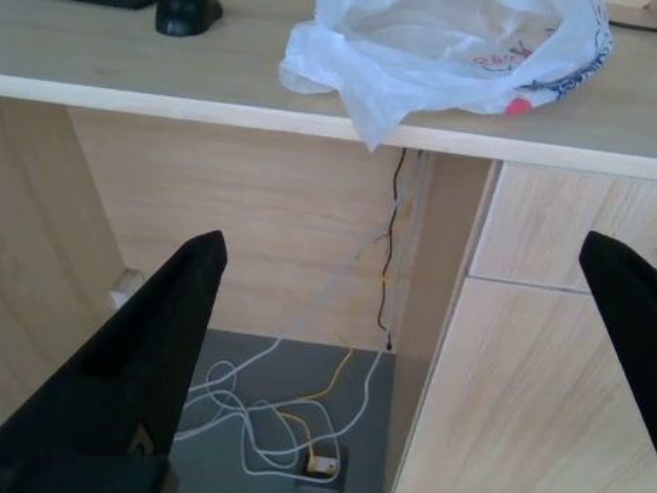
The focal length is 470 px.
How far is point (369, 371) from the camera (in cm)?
128.7
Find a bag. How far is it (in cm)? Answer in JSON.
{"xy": [460, 40], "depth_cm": 48.6}
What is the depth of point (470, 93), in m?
0.35
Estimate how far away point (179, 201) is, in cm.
105.6
